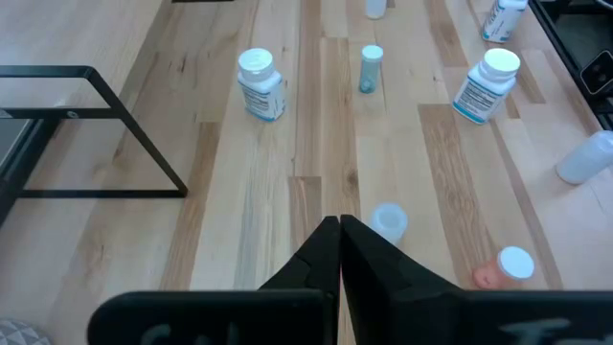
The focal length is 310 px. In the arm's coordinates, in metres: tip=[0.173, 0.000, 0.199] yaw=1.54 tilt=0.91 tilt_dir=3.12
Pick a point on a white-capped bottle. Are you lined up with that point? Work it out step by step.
White-capped bottle: pixel (588, 159)
Spot straight below the gripper: (323, 318)
Gap right in the picture ~ 0.284 m
Gap up in the picture ~ 0.148 m
Picture right, in the arm's axes = (cos(yaw), sin(yaw)) = (cos(1.54), sin(1.54)) = (0.031, 1.000)
Picture up, in the arm's axes = (-sin(yaw), cos(yaw)) = (-1.000, 0.031)
Move = gap right * picture right + gap up * picture up = 0.284 * (0.031, 1.000) + 0.148 * (-1.000, 0.031) = (-0.139, 0.289) m
Goal = tip + move = (0.173, 0.000) + (-0.139, 0.289) = (0.034, 0.289) m
Distance to move = sqrt((-0.139)**2 + 0.289**2) = 0.321 m
Lined up (within 0.02 m)? 0.321 >= 0.02, so no
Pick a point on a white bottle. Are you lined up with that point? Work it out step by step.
White bottle: pixel (488, 84)
Spot straight below the gripper: (323, 318)
Gap right in the picture ~ 0.194 m
Gap up in the picture ~ 0.237 m
Picture right, in the arm's axes = (cos(yaw), sin(yaw)) = (cos(1.54), sin(1.54)) = (0.031, 1.000)
Picture up, in the arm's axes = (-sin(yaw), cos(yaw)) = (-1.000, 0.031)
Move = gap right * picture right + gap up * picture up = 0.194 * (0.031, 1.000) + 0.237 * (-1.000, 0.031) = (-0.231, 0.201) m
Goal = tip + move = (0.173, 0.000) + (-0.231, 0.201) = (-0.058, 0.201) m
Distance to move = sqrt((-0.231)**2 + 0.201**2) = 0.306 m
Lined up (within 0.02 m)? 0.306 >= 0.02, so no
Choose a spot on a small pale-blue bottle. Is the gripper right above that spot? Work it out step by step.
Small pale-blue bottle: pixel (371, 51)
Spot straight below the gripper: (323, 318)
Gap right in the picture ~ 0.064 m
Gap up in the picture ~ 0.297 m
Picture right, in the arm's axes = (cos(yaw), sin(yaw)) = (cos(1.54), sin(1.54)) = (0.031, 1.000)
Picture up, in the arm's axes = (-sin(yaw), cos(yaw)) = (-1.000, 0.031)
Move = gap right * picture right + gap up * picture up = 0.064 * (0.031, 1.000) + 0.297 * (-1.000, 0.031) = (-0.295, 0.073) m
Goal = tip + move = (0.173, 0.000) + (-0.295, 0.073) = (-0.122, 0.073) m
Distance to move = sqrt((-0.295)**2 + 0.073**2) = 0.304 m
Lined up (within 0.02 m)? 0.304 >= 0.02, so no
